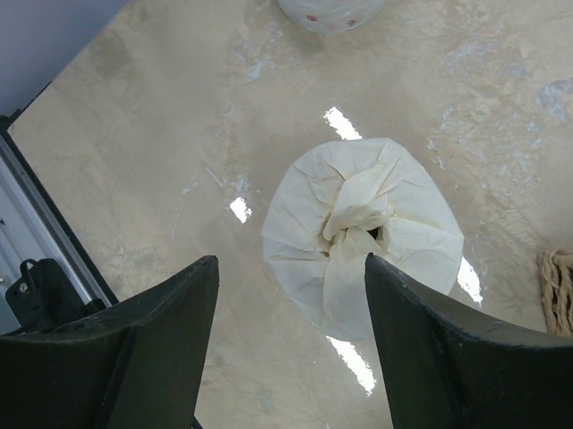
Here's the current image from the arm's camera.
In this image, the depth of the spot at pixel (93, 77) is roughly 0.367 meters.
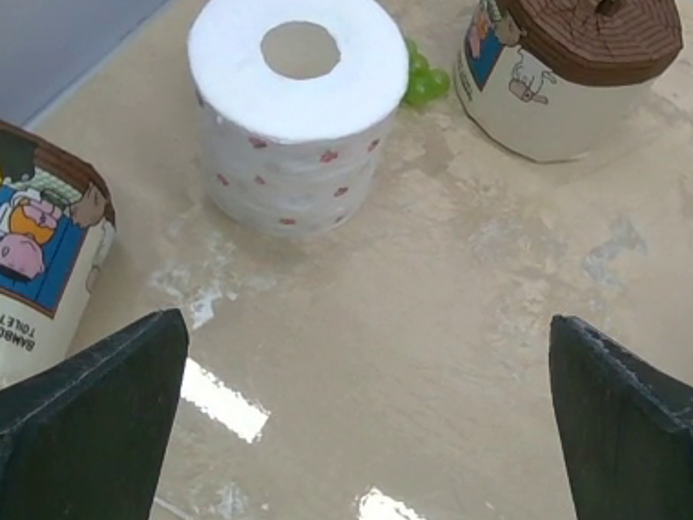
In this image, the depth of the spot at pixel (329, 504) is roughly 0.382 meters.
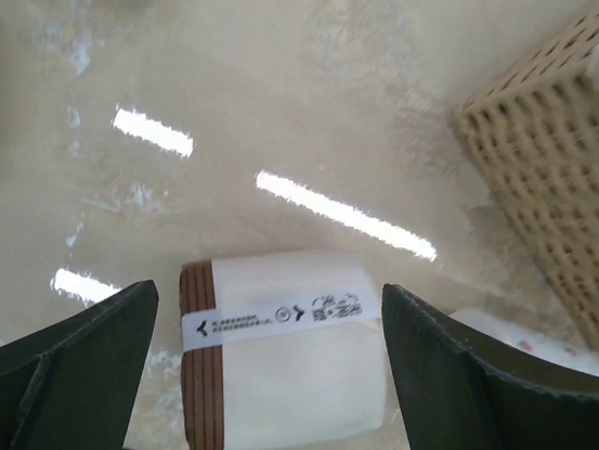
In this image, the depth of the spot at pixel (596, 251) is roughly 0.308 meters.
